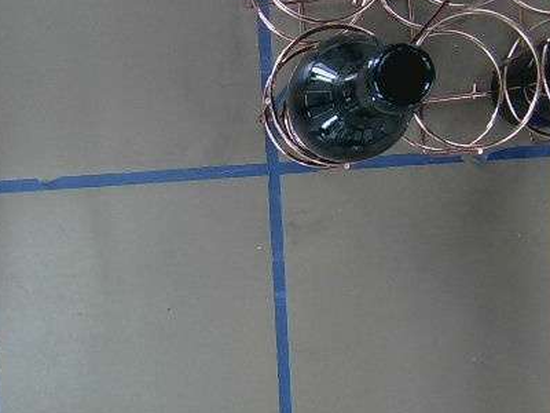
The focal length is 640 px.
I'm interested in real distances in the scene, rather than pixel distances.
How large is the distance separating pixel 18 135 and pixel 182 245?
158 millimetres

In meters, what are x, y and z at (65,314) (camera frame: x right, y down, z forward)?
(-0.173, 0.089, 0.512)

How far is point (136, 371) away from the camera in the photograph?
519 millimetres

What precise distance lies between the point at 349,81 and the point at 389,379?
0.30 metres

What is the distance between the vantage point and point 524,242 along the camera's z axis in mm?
536

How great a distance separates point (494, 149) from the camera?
52.7 centimetres

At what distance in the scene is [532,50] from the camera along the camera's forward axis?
1.367 ft

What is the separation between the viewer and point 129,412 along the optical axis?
0.52m

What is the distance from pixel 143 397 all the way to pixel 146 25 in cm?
30.3

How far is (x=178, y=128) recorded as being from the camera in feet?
1.68

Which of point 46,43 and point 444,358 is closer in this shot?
point 46,43

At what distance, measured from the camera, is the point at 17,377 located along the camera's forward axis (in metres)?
0.51

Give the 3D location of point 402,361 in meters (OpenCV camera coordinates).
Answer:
(0.107, 0.130, 0.534)

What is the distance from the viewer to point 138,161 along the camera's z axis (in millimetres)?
510

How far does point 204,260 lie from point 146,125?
118 mm

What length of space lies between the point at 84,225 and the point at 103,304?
0.07 m

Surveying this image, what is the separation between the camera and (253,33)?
0.51m

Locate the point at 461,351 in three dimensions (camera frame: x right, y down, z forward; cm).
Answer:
(15.6, 12.2, 53.7)

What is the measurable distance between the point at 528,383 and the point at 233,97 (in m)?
0.34
